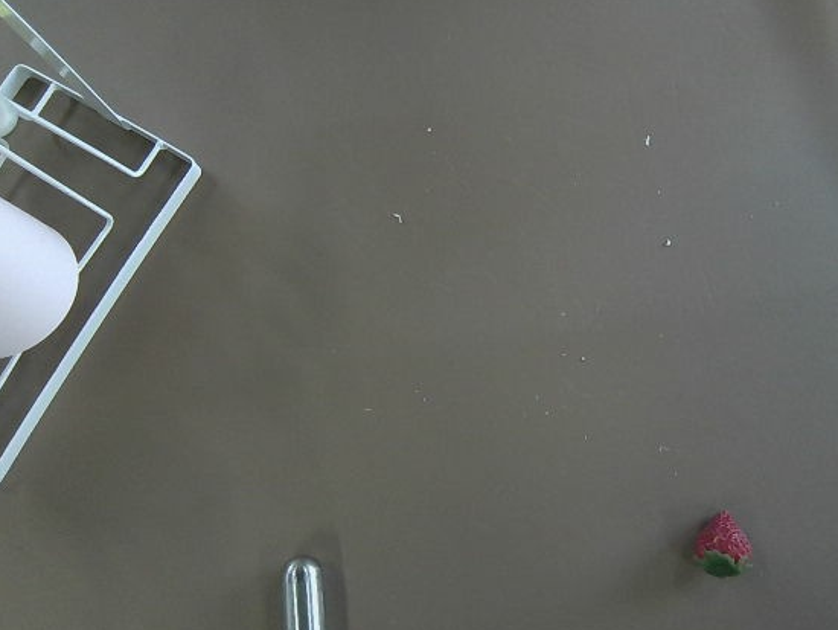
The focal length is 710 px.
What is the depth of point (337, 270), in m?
0.45
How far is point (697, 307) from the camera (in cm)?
46.0
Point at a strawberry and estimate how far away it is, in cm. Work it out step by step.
Location: (722, 551)
Opposite edges: (703, 568), (741, 531)
Apparent size = √((741 - 703)² + (568 - 531)²) = 53 px
True size ≈ 3.2 cm
Depth = focal length × true size / apparent size = 710 × 3.2 / 53 = 42.9 cm
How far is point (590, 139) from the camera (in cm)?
47.3
